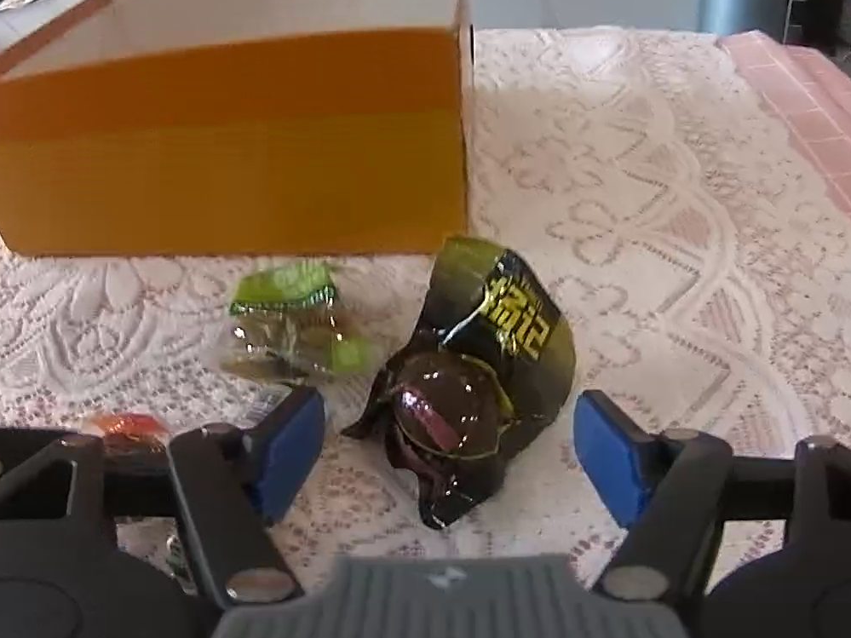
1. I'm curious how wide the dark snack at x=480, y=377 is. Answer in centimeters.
Looks like 6.3cm.
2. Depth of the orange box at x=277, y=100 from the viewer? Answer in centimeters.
Roughly 27.2cm from the viewpoint.
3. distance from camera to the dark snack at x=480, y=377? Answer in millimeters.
Roughly 225mm.
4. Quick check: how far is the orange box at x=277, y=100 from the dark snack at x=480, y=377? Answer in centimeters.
Roughly 15.0cm.
